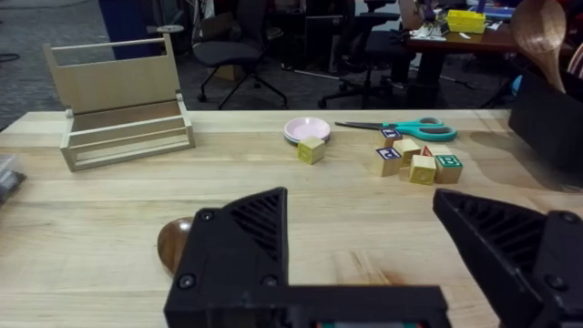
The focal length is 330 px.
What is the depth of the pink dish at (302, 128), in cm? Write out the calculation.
True span ≈ 7.9 cm
Opposite edges: (284, 129), (328, 126)
Apparent span = √((328 - 284)² + (129 - 126)²) = 44 px
Distance = focal length · true span / apparent span = 330 · 7.9 / 44 = 59.2 cm
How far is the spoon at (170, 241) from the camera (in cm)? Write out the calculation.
True span ≈ 4.9 cm
Opposite edges: (163, 264), (178, 219)
Apparent span = √((178 - 163)² + (264 - 219)²) = 47 px
Distance = focal length · true span / apparent span = 330 · 4.9 / 47 = 34.4 cm
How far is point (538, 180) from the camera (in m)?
0.485
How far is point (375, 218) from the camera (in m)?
0.419
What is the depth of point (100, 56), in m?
3.387
